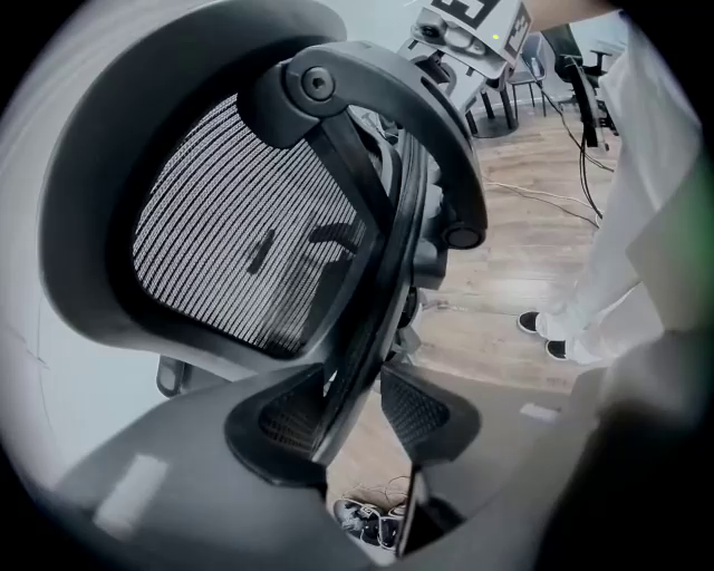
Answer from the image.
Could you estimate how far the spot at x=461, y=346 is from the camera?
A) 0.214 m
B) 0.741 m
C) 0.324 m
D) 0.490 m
B
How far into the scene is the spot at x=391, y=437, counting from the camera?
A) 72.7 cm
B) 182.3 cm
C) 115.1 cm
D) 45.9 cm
A
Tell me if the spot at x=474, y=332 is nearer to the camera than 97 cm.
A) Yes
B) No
A
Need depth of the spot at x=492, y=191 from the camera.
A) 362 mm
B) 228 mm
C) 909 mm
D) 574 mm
C
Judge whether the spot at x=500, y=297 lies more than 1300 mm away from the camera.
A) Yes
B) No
B
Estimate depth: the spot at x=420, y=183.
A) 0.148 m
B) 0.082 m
A
